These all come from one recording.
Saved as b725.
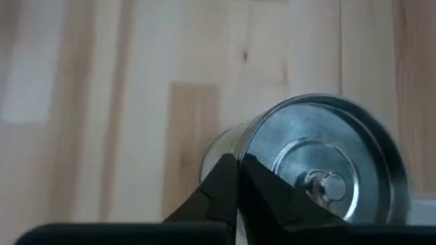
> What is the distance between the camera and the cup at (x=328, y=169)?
5 in
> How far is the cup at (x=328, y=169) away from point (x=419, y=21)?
8 in
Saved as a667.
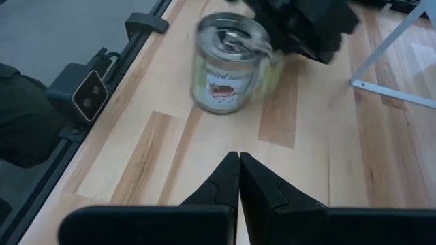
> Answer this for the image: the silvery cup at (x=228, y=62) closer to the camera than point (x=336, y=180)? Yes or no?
Yes
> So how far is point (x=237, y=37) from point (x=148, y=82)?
5 in
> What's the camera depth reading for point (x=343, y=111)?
12 in
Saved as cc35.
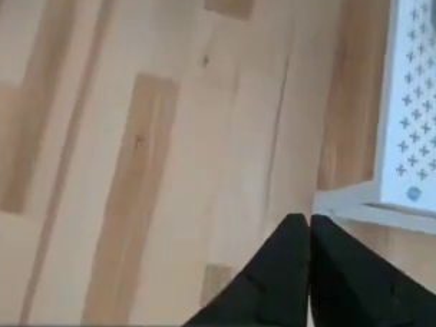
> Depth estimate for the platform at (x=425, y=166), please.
12 in
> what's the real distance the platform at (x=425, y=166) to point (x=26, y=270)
12 in
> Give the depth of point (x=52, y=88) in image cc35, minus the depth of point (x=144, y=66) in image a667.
4 in
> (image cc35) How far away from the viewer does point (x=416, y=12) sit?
12 in
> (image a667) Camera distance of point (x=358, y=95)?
13 in
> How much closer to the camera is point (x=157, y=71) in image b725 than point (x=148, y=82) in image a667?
3 in
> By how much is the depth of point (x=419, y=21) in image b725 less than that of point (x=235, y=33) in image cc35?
8 in
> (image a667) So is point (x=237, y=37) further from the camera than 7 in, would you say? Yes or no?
Yes
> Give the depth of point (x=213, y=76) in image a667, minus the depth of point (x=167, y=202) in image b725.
2 in
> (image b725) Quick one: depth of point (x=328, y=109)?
5 in
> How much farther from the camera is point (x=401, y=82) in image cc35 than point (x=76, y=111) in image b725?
4 in
